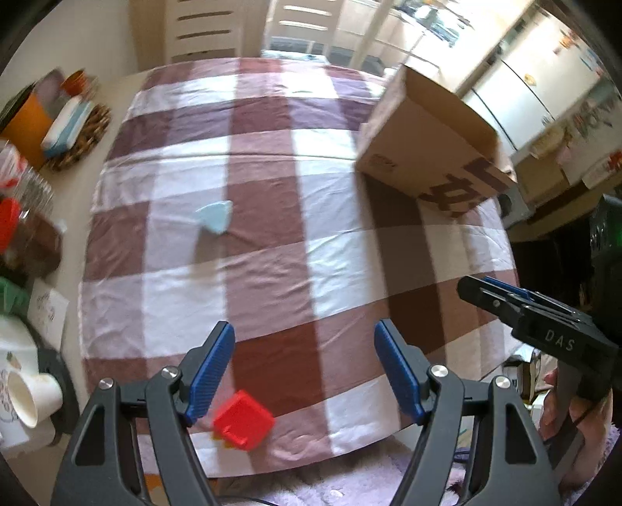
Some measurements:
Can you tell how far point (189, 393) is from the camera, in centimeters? 6.7 centimeters from the camera.
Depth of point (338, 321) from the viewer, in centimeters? Roughly 29.2 centimeters from the viewpoint.
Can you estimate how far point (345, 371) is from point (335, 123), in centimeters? I get 41.3 centimeters.
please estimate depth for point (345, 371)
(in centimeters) 27.4 centimeters.
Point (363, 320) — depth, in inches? That's 11.8 inches.
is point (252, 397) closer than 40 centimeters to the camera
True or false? true
